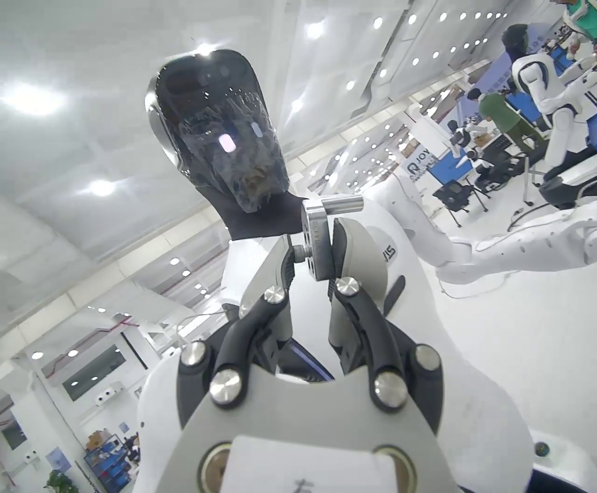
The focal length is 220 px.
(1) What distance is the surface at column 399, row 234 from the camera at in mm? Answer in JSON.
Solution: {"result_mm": 334}
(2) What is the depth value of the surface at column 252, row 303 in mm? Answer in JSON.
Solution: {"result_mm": 90}
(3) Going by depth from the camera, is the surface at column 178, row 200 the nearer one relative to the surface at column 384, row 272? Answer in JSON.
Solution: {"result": false}
